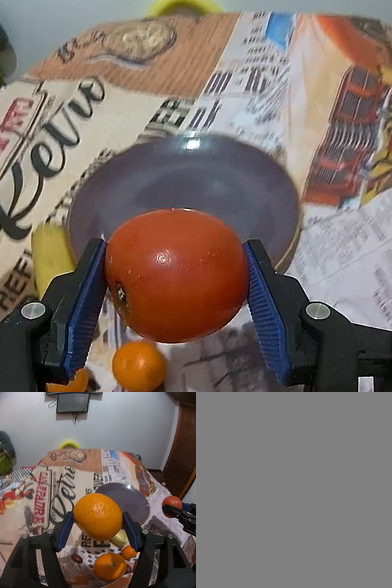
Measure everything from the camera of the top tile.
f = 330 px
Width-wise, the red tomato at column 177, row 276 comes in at 45 mm.
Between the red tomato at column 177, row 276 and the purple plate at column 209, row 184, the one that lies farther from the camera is the purple plate.
